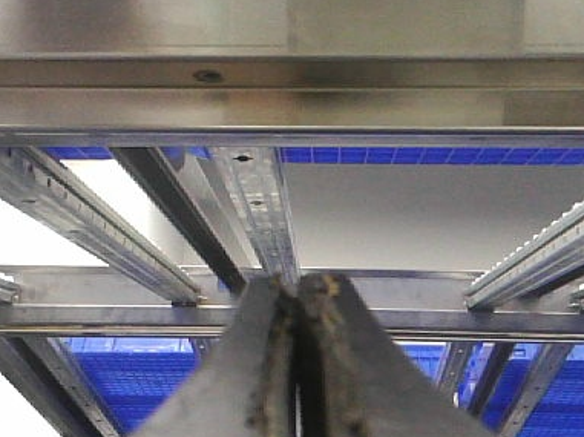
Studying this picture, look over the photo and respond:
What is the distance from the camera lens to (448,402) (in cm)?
7.8

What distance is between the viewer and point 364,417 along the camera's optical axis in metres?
0.072

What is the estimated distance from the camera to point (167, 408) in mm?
77

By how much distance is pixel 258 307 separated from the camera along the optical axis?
10.7cm

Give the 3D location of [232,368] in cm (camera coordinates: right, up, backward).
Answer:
(-0.7, -1.7, -8.7)

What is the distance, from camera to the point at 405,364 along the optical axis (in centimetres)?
8.8

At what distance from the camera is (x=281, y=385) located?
8.8cm

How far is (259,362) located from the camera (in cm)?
8.8

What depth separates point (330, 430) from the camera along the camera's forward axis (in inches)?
3.02

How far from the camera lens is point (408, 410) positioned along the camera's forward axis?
75mm
